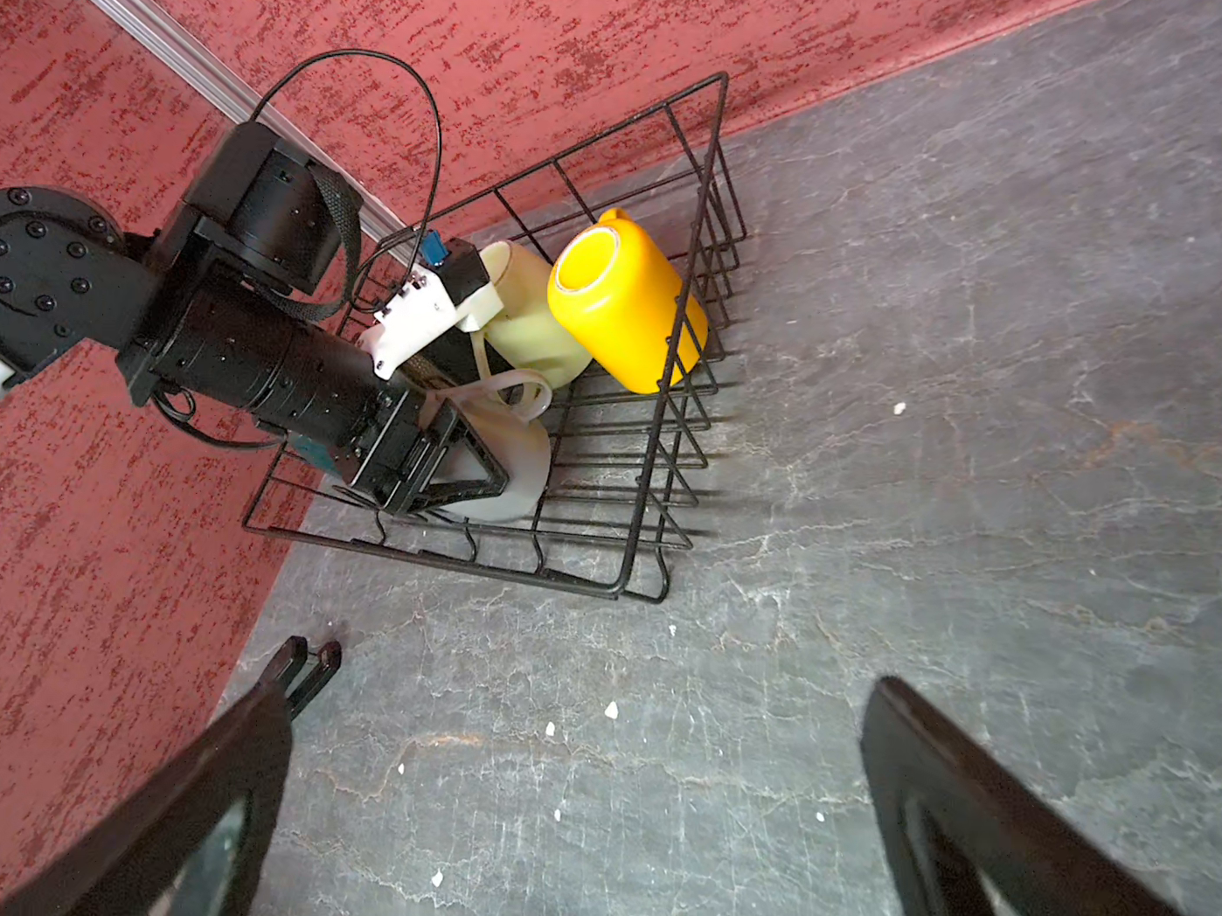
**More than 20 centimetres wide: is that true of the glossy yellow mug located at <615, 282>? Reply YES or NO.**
NO

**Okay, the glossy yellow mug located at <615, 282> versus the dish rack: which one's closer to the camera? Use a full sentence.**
Between the dish rack and the glossy yellow mug located at <615, 282>, the nearer to the camera turns out to be the glossy yellow mug.

